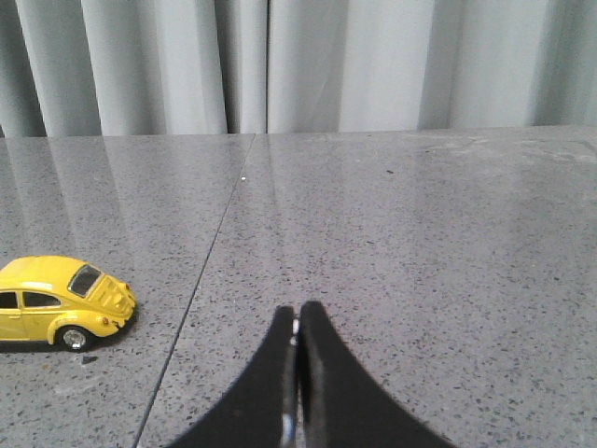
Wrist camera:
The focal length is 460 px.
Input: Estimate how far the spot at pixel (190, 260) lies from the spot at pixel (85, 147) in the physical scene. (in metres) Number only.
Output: 0.385
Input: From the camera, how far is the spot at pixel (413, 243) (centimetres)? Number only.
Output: 35.1
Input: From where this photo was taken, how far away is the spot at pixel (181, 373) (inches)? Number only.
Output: 9.1
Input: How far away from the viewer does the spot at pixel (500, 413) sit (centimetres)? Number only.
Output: 20.3
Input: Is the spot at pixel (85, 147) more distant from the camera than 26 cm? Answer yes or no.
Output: yes
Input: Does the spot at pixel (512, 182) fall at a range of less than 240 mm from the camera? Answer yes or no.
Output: no
